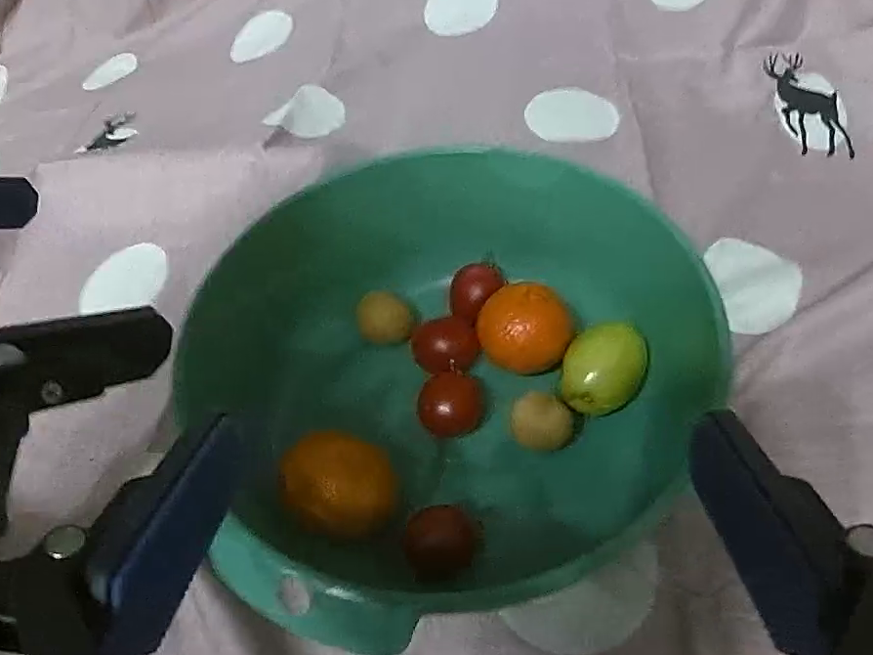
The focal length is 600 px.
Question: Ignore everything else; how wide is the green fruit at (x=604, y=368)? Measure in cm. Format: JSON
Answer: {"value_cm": 3.6}

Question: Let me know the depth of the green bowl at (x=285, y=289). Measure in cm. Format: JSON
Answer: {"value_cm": 27.2}

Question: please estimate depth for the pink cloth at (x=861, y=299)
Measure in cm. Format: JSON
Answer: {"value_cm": 28.8}

